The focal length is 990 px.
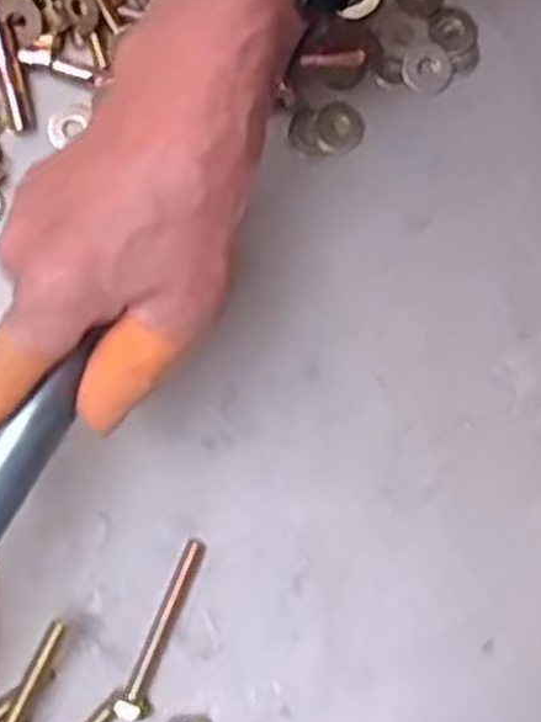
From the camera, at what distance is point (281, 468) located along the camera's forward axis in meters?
0.397

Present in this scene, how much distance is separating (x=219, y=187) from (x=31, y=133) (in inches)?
5.65

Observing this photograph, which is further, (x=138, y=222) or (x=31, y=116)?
(x=31, y=116)

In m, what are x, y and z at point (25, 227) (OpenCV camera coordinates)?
(-0.075, -0.041, 0.297)

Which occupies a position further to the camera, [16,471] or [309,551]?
[309,551]

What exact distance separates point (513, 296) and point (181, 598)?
0.586 ft

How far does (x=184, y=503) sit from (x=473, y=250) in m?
0.157

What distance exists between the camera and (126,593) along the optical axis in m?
0.391

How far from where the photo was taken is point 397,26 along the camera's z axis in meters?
0.416

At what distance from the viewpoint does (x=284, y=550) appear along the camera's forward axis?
1.288 feet

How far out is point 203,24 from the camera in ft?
0.963

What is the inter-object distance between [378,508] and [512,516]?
0.052 m

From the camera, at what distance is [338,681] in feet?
1.271

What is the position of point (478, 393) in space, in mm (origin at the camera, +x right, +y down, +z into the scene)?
(83, 12, 400)

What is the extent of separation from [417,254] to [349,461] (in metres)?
0.089

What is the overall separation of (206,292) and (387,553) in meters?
0.145

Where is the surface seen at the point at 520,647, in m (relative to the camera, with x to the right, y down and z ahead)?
(0.093, 0.106, 0.388)

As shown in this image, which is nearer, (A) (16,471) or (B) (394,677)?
(A) (16,471)

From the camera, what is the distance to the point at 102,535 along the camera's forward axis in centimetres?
39.4

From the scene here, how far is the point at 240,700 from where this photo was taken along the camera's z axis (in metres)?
0.387

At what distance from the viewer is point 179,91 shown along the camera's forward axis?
0.970 ft
